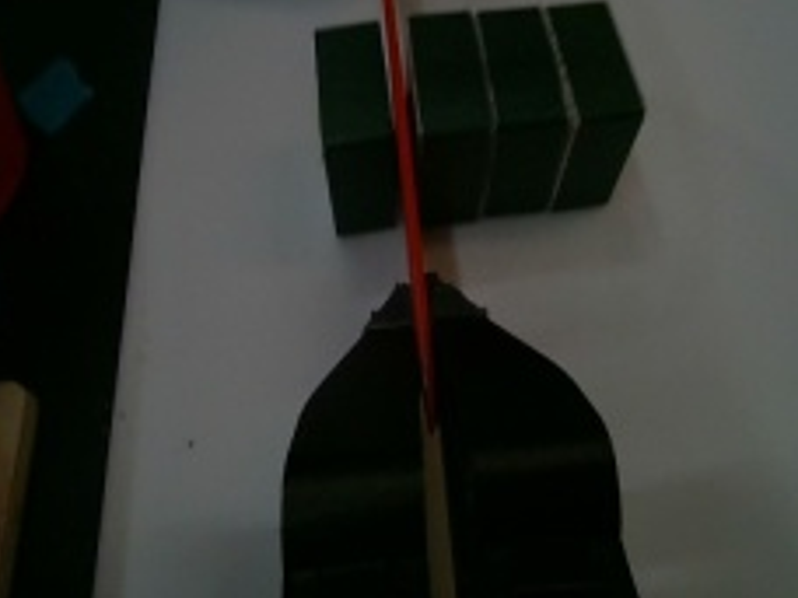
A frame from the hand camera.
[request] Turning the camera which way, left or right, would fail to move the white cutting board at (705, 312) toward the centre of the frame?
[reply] left
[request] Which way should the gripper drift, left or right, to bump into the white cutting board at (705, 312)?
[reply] right
